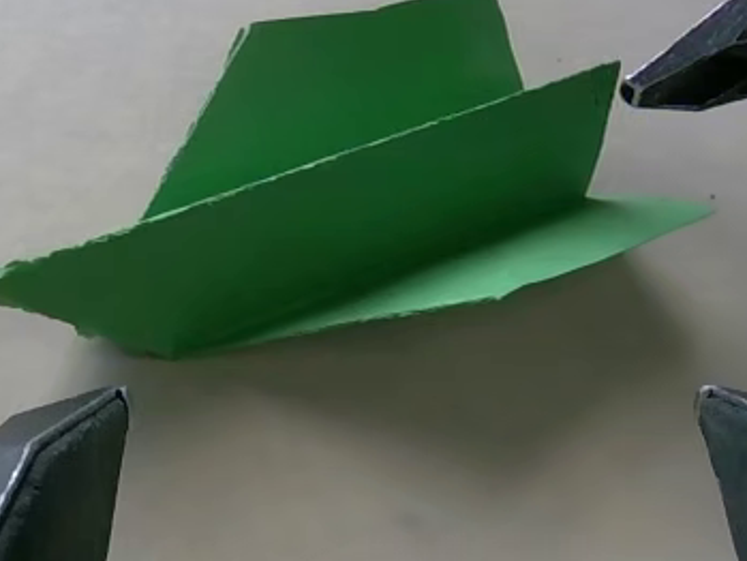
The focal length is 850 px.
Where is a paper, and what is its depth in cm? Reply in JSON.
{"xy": [367, 172], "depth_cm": 15.8}
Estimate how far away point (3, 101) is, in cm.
18.3
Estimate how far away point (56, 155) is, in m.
0.18
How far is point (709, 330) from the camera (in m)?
0.20
